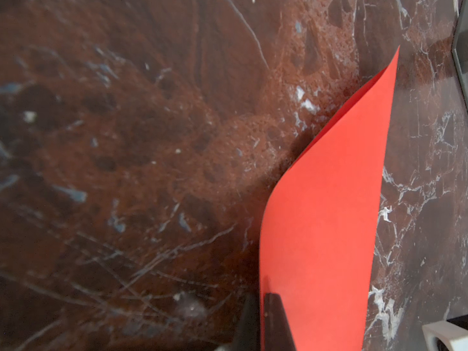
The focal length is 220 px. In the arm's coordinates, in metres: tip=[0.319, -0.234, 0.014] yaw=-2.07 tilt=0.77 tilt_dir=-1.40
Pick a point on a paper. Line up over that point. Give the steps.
Paper: at (321, 211)
Where the gripper would land: (255, 298)
Gap right in the image ≈ 0.038 m
Gap up in the image ≈ 0.035 m
Image right, in the arm's axes = (cos(yaw), sin(yaw)) = (cos(-2.07), sin(-2.07)) = (-0.479, -0.878)
Image up, in the arm's axes = (-sin(yaw), cos(yaw)) = (0.878, -0.479)
Move = gap right × image right + gap up × image up = 0.038 × (-0.479, -0.878) + 0.035 × (0.878, -0.479) = (0.013, -0.050) m
Goal = tip + move = (0.319, -0.234) + (0.013, -0.050) = (0.332, -0.284) m
Distance to move = √(0.013² + (-0.050)²) = 0.052 m
Already lined up (within 0.02 m)? 0.052 ≥ 0.02, so no
